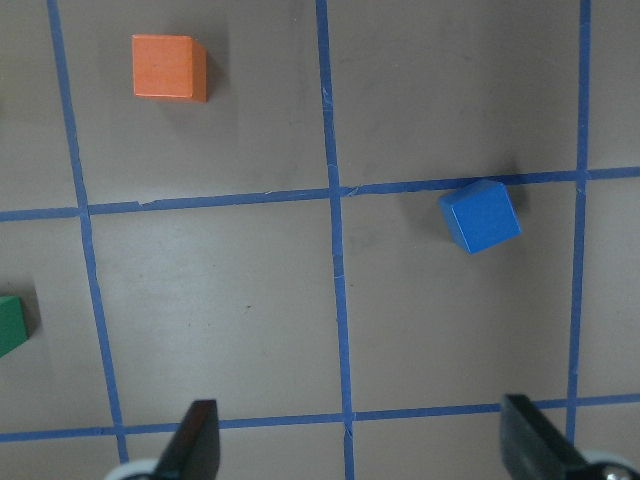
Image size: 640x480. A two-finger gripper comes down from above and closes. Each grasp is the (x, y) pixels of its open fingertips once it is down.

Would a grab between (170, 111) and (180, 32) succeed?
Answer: Yes

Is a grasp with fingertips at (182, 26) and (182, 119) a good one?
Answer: Yes

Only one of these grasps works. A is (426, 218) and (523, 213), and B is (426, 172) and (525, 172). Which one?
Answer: A

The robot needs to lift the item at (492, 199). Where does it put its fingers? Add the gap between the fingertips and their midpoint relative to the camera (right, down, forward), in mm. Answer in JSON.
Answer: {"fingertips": [[439, 229], [512, 198]], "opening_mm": 71, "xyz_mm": [141, -24, 428]}

